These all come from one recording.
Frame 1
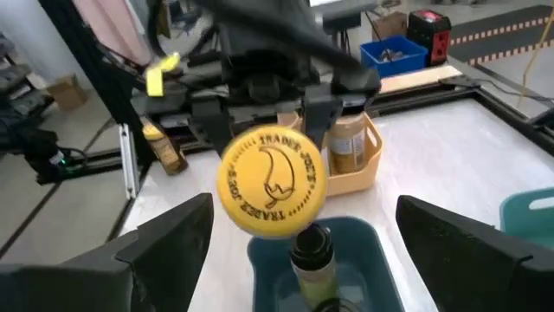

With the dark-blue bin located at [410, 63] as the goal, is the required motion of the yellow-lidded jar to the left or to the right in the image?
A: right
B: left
A
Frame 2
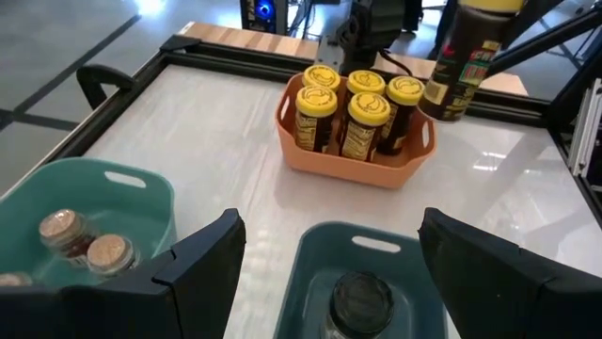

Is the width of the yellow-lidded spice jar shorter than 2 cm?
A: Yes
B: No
B
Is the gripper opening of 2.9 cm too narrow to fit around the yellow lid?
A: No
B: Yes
B
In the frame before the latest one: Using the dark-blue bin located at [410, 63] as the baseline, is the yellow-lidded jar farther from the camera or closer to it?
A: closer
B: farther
A
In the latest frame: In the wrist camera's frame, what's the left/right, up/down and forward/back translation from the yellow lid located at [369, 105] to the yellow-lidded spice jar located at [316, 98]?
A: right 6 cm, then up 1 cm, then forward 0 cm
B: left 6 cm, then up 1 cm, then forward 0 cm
B
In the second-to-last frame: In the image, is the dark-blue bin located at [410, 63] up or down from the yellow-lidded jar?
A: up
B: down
A
